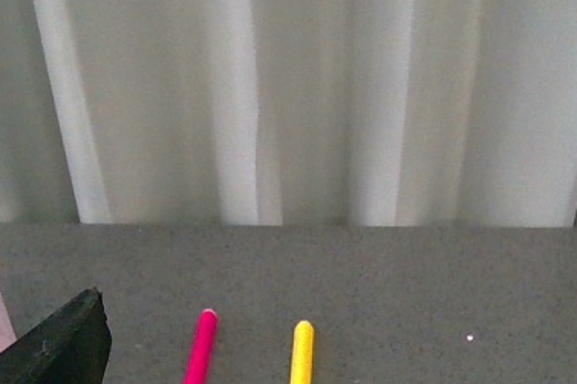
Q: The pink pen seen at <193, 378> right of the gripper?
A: no
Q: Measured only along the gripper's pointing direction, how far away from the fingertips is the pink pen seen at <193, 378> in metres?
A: 0.241 metres
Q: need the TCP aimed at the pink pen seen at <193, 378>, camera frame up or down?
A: down
